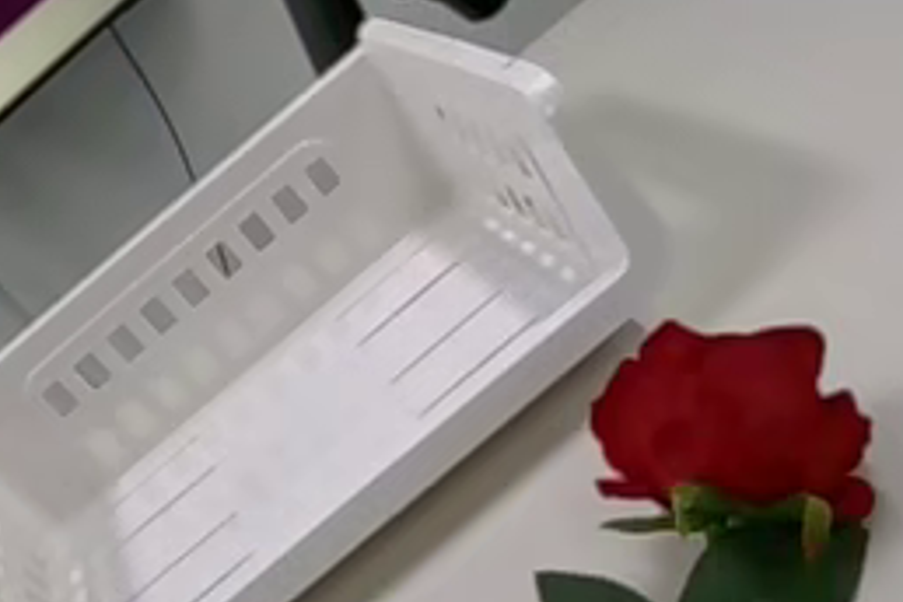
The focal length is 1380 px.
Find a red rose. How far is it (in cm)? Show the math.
Pixel: (761, 418)
Endpoints: (593, 413), (869, 427)
Span in the image = sqrt((869 - 593)^2 + (427 - 413)^2) = 276 px
Actual span: about 8.8 cm
Distance from the camera = focal length * actual span / span in the image = 1380 * 8.8 / 276 = 44.0 cm
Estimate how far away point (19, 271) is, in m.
2.24
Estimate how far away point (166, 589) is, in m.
0.69
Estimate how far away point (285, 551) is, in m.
0.58
